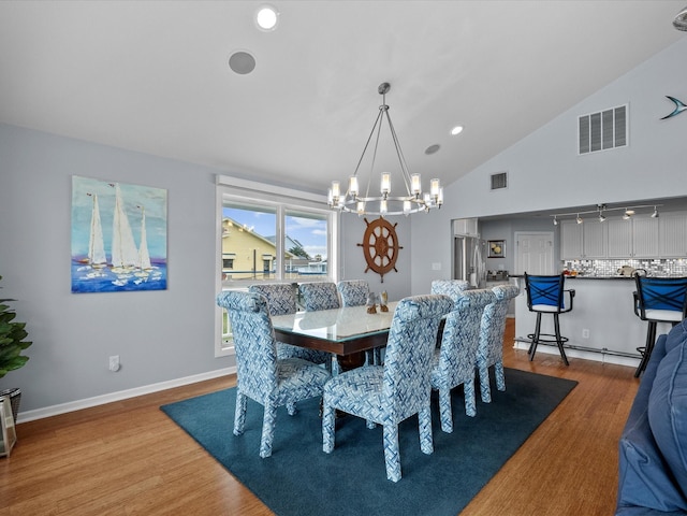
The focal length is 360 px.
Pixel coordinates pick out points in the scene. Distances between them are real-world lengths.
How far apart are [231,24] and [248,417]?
9.46ft

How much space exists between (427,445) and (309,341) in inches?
39.8

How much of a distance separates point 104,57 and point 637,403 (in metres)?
3.47

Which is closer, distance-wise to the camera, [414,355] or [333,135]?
[414,355]

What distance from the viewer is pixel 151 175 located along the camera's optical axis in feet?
11.5

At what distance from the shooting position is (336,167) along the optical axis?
457 centimetres

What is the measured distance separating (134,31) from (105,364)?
2687 millimetres

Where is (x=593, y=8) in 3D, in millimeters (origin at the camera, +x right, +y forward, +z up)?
(2149, 3107, 2149)

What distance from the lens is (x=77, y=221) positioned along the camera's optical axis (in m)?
3.06

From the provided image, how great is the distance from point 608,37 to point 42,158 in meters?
5.26

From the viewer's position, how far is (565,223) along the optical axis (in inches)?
278

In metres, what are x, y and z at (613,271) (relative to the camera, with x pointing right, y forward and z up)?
(4.98, 6.66, -0.25)

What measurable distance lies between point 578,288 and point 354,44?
4.08 meters

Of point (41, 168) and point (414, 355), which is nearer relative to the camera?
point (414, 355)

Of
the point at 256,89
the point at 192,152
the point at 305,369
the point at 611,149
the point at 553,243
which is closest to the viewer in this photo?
the point at 305,369

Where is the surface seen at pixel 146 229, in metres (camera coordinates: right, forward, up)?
(-1.87, 3.43, 0.27)

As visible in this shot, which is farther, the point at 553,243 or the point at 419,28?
the point at 553,243

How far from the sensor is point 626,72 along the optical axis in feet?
13.9

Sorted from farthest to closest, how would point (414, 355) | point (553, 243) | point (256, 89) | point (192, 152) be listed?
point (553, 243)
point (192, 152)
point (256, 89)
point (414, 355)

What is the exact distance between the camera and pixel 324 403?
2320mm

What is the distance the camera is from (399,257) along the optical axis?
6.32 meters

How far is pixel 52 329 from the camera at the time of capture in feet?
9.68

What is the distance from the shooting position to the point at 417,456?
2299 millimetres
